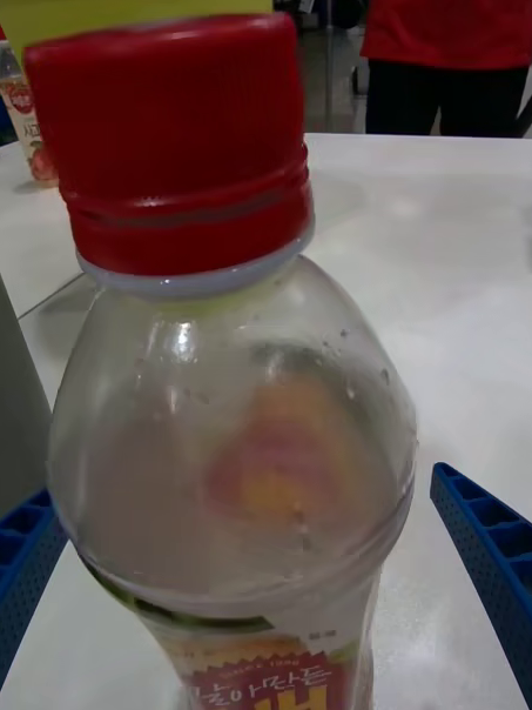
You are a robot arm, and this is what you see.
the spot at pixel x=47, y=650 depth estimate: 19.3 cm
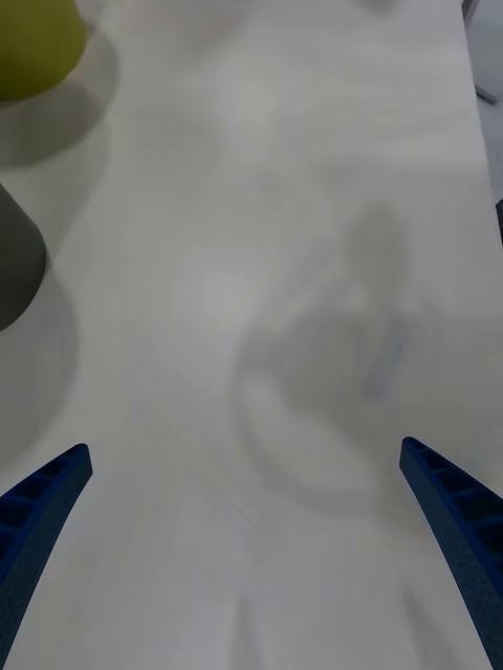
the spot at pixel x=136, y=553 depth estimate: 31.8 cm
